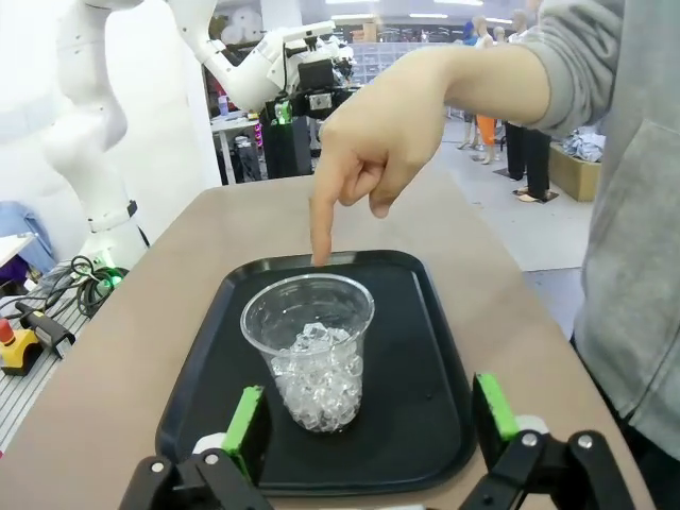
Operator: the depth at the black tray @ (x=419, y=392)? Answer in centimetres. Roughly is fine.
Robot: 32
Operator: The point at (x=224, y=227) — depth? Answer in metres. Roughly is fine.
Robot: 0.67
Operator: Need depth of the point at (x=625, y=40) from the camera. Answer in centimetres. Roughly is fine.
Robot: 25
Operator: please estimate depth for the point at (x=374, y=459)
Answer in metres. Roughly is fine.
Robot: 0.26
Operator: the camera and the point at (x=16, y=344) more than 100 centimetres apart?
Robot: No.
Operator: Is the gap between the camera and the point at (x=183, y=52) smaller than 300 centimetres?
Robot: Yes.
